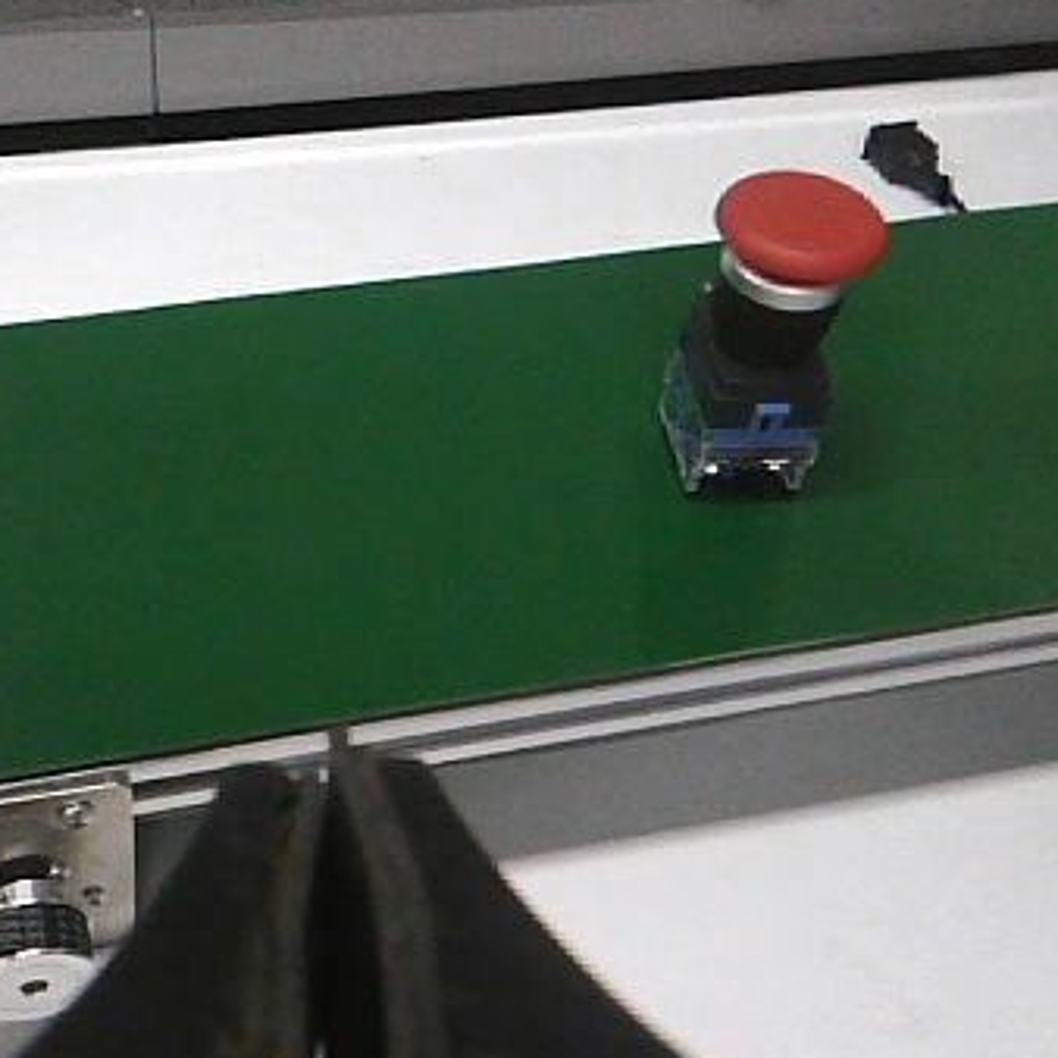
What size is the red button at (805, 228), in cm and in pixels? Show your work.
Actual size ≈ 3.5 cm
Opposite edges: (721, 228), (887, 228)
Size in pixels = 887 - 721 = 166 px
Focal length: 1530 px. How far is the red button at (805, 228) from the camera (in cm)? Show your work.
Depth = focal length × actual size / size in pixels = 1530 × 3.5 / 166 = 32.3 cm
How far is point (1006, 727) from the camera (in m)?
0.402
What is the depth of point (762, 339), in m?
0.350
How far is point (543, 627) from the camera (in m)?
0.356
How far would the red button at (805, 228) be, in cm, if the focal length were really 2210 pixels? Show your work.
Depth = focal length × actual size / size in pixels = 2210 × 3.5 / 166 = 46.6 cm
